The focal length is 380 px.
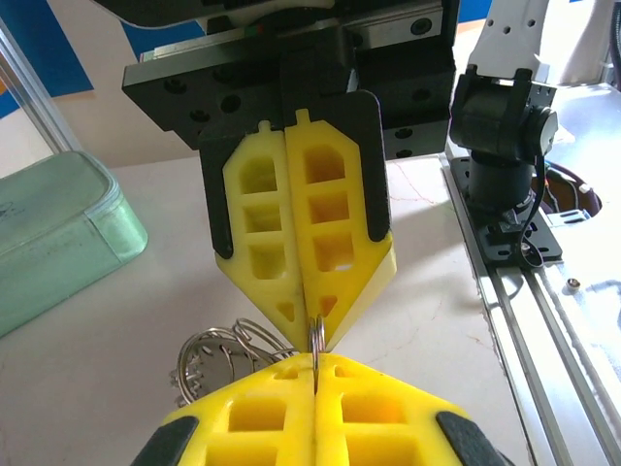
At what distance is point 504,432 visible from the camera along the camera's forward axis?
25.5cm

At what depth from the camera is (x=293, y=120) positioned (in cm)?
10.2

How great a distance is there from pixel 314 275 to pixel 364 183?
1.09 inches

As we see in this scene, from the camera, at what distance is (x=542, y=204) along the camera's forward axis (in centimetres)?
42.9

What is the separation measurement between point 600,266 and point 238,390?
1.265 feet

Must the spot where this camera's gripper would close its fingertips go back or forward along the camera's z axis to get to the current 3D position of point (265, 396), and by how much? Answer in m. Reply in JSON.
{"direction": "back", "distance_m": 0.021}

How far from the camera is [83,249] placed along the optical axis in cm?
44.1

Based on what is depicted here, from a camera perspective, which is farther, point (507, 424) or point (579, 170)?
point (579, 170)

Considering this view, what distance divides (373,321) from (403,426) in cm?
28.8

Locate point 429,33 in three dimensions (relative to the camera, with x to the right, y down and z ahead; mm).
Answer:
(35, -60, 113)

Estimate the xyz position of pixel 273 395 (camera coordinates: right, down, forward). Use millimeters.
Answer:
(-7, 31, 72)

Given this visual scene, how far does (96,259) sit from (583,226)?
0.541 metres

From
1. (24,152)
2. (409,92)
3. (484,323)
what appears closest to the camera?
(409,92)

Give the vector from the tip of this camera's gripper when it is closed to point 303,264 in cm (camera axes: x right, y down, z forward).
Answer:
(-0.4, -2.6, 1.0)

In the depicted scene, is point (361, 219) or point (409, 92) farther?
point (409, 92)

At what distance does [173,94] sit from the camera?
4.65 inches

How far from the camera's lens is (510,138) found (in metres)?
0.331

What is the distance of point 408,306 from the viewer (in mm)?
351

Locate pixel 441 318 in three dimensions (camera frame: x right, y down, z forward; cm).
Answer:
(11.4, 7.6, 33.3)

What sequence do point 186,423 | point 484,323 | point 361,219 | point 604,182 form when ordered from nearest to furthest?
point 186,423 → point 361,219 → point 484,323 → point 604,182

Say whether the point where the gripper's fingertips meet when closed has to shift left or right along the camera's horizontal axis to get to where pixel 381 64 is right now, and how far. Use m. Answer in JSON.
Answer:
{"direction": "right", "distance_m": 0.022}

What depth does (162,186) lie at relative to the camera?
0.630 metres

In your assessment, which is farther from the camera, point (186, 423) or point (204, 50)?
point (204, 50)

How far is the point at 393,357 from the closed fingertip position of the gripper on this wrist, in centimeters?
24.0

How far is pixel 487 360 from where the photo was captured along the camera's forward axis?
0.296m

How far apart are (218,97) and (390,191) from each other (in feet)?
1.305

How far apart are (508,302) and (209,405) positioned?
1.078 feet
